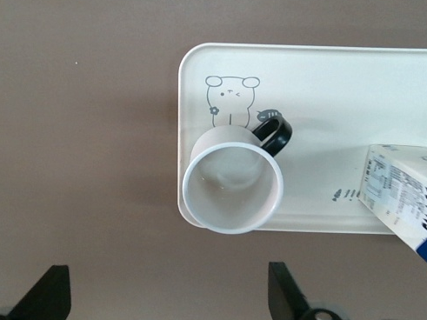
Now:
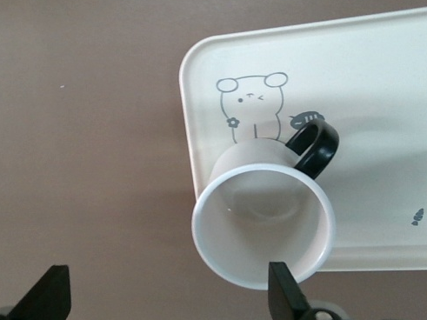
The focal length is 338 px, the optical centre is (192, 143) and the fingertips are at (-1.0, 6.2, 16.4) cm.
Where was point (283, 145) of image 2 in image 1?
[250, 132]
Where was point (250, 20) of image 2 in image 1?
[238, 35]
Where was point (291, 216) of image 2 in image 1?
[251, 185]
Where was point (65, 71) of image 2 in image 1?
[81, 51]
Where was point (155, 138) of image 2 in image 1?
[150, 116]
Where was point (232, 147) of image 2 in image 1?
[212, 129]
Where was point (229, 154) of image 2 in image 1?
[210, 133]
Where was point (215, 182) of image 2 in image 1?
[202, 153]
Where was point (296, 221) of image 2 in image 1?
[254, 189]
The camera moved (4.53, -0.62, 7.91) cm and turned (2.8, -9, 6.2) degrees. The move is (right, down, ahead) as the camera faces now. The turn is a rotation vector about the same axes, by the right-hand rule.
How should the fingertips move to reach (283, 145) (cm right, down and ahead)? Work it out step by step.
Match in image 1: (250, 132)
Lens distortion: small
Without the rotation = (250, 132) rotated by (-2.8, 9, -6.2) degrees = (306, 139)
Disparity in x = 306 - 283 = 23 px
Pixels from centre = 306 - 192 = 114 px
Depth = (focal length · move right - pixels from centre · move ahead) / disparity = (338 · 4.53 - 114 · 7.91) / 23 = (1531.14 - 901.74) / 23 = 629.4 / 23 = 27.4 cm
Right of the camera = (x - centre x) · depth / focal length = (283 - 192) · 27.4 / 338 = 7.4 cm
Down from the camera = (y - centre y) · depth / focal length = (145 - 143) · 27.4 / 338 = 0.2 cm
Offset = (right, down, depth) - fingertips = (7.4, 0.2, 27.4) - (-1.0, 6.2, 16.4) = (8.4, -6.0, 11.0) cm
Between the fingers? no
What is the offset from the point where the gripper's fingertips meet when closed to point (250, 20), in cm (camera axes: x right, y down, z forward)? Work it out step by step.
Match in image 1: (238, 35)
Lens distortion: small
Without the rotation = (238, 35) rotated by (-2.8, 9, -6.2) degrees = (281, 43)
Disparity in x = 281 - 250 = 31 px
Pixels from centre = 281 - 192 = 89 px
Depth = (focal length · move right - pixels from centre · move ahead) / disparity = (338 · 4.53 - 89 · 7.91) / 31 = (1531.14 - 703.99) / 31 = 827.15 / 31 = 26.7 cm
Right of the camera = (x - centre x) · depth / focal length = (250 - 192) · 26.7 / 338 = 4.6 cm
Down from the camera = (y - centre y) · depth / focal length = (20 - 143) · 26.7 / 338 = -9.7 cm
Offset = (right, down, depth) - fingertips = (4.6, -9.7, 26.7) - (-1.0, 6.2, 16.4) = (5.6, -15.9, 10.3) cm
Between the fingers? no
